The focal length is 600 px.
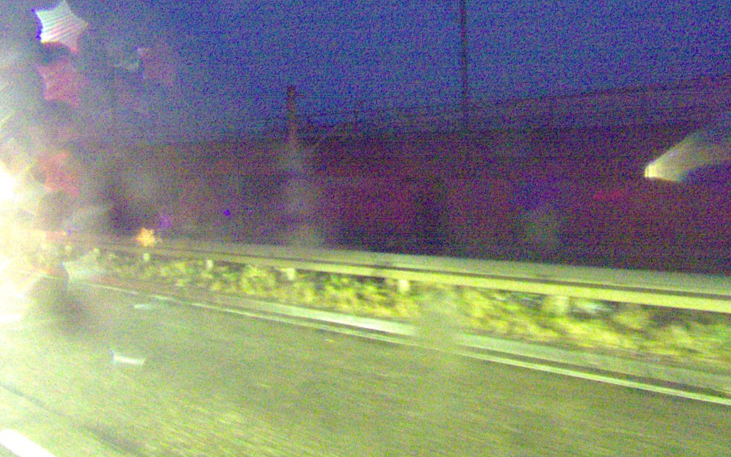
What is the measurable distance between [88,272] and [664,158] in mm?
14192

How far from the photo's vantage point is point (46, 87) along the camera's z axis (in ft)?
55.4

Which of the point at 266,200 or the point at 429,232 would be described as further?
the point at 266,200

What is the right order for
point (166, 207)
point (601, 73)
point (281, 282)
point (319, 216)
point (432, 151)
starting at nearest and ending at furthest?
point (281, 282) < point (432, 151) < point (601, 73) < point (319, 216) < point (166, 207)

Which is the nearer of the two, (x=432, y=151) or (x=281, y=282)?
(x=281, y=282)

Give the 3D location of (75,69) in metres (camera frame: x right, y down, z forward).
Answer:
(-20.88, -11.07, 41.42)

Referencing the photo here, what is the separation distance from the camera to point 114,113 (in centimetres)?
4413

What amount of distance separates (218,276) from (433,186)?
51.9ft

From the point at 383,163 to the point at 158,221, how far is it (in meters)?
30.4

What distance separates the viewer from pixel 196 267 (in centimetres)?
1055

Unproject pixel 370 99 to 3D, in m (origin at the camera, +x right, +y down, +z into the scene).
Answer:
(0.15, -3.78, 17.84)

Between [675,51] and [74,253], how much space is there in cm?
2063

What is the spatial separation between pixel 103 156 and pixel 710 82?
2925 cm

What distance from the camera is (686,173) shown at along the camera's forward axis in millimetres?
16820

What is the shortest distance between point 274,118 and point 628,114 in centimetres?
1396

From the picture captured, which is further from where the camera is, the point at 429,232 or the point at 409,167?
the point at 429,232

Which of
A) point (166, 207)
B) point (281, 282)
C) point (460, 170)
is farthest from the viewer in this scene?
point (166, 207)

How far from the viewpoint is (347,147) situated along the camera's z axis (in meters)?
21.9

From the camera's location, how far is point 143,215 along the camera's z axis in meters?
48.9

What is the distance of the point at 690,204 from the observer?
864 inches

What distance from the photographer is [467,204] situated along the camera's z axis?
92.3 feet

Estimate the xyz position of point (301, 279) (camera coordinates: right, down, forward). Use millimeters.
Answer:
(-970, 740, 8976)

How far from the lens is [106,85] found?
4355cm
